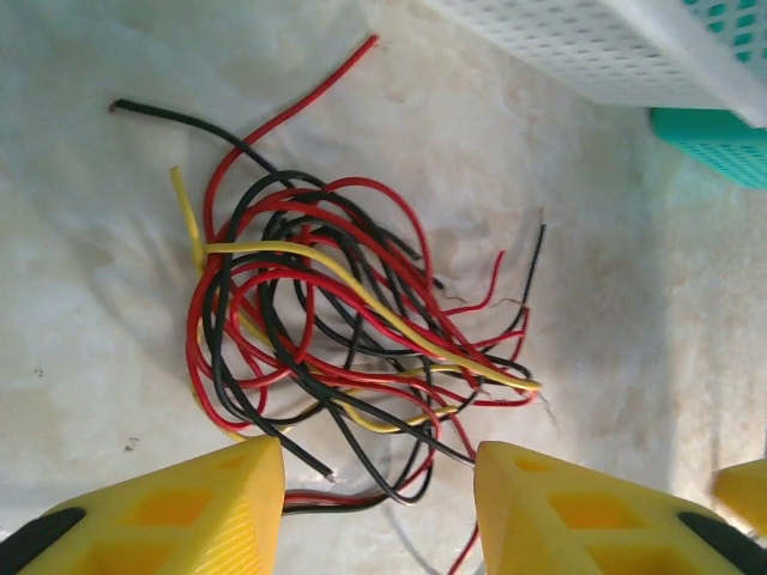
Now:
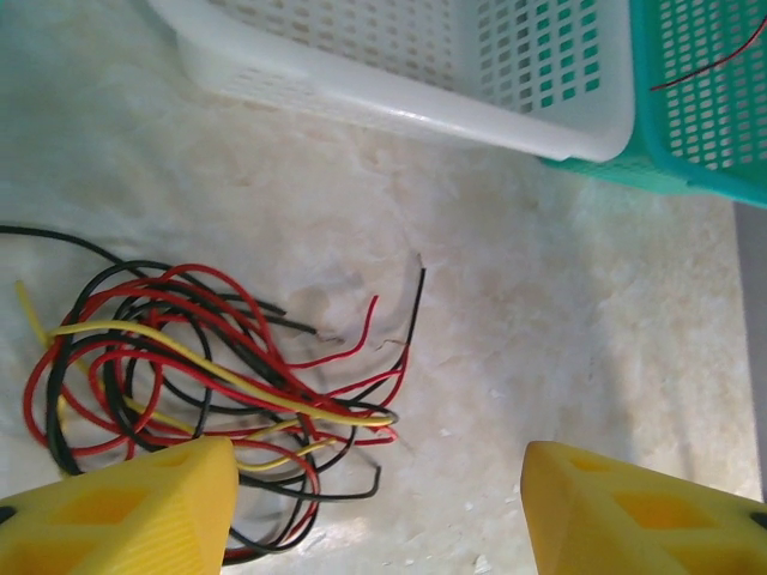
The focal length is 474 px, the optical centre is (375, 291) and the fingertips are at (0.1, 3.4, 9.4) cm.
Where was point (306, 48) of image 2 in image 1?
out of view
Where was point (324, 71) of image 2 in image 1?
out of view
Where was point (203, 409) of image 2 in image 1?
[351, 348]
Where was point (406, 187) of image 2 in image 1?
[539, 136]
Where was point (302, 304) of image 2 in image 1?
[434, 245]
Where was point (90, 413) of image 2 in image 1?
[247, 342]
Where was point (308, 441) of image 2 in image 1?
[429, 396]
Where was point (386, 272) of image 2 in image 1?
[510, 224]
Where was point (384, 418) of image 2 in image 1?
[528, 381]
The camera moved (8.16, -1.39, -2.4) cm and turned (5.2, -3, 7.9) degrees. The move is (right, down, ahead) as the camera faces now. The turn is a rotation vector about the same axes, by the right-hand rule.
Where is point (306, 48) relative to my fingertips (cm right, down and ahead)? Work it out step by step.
In image 1: out of view, so can't triangulate
Depth: about 16.0 cm
Right of the camera = (x - centre x) * depth / focal length = (306 - 375) * 16.0 / 474 = -2.3 cm
Down from the camera = (y - centre y) * depth / focal length = (48 - 291) * 16.0 / 474 = -8.2 cm
Offset = (right, down, depth) - fingertips = (-2.3, -8.2, 16.0) - (0.1, 3.4, 9.4) = (-2.4, -11.6, 6.6) cm
Between the fingers? no
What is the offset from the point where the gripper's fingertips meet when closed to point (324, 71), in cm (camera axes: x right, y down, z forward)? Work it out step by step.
In image 1: out of view, so can't triangulate
Depth: about 16.3 cm
Right of the camera = (x - centre x) * depth / focal length = (324 - 375) * 16.3 / 474 = -1.8 cm
Down from the camera = (y - centre y) * depth / focal length = (71 - 291) * 16.3 / 474 = -7.6 cm
Offset = (right, down, depth) - fingertips = (-1.8, -7.6, 16.3) - (0.1, 3.4, 9.4) = (-1.9, -11.0, 6.9) cm
Between the fingers? no
